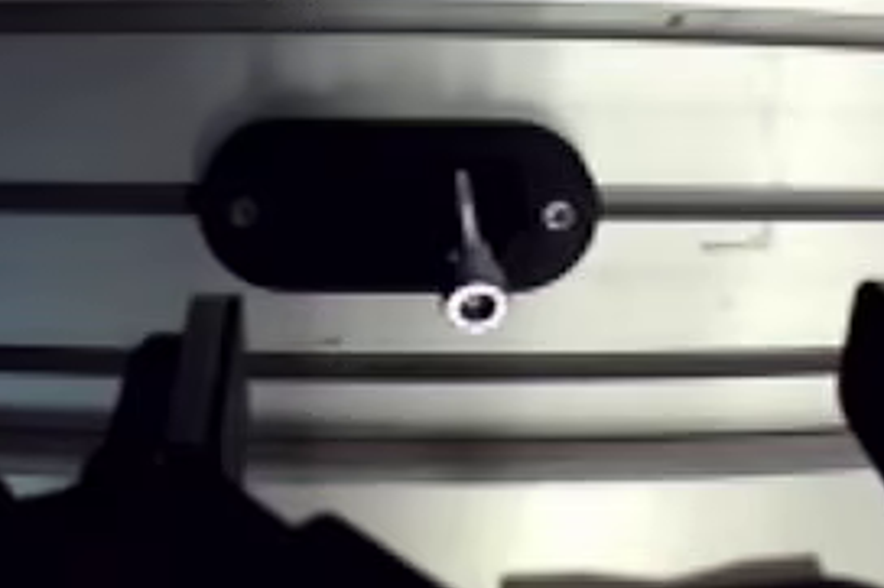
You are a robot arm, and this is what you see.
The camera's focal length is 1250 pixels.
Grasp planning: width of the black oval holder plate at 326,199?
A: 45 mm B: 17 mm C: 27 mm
A
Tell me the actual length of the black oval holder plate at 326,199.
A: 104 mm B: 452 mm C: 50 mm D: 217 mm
A
